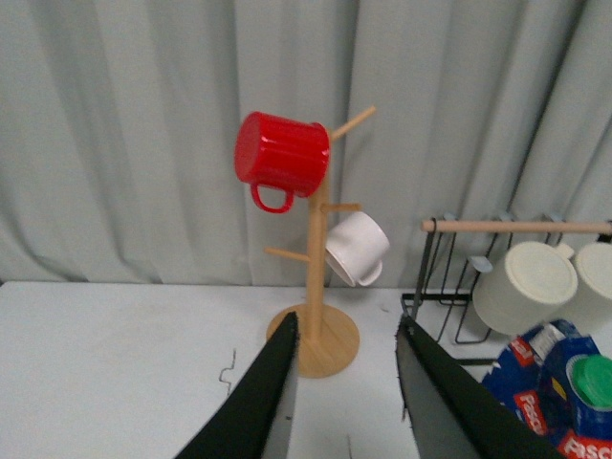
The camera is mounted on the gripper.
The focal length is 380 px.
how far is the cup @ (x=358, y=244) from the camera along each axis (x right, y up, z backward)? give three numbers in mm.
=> (61, -10, -452)
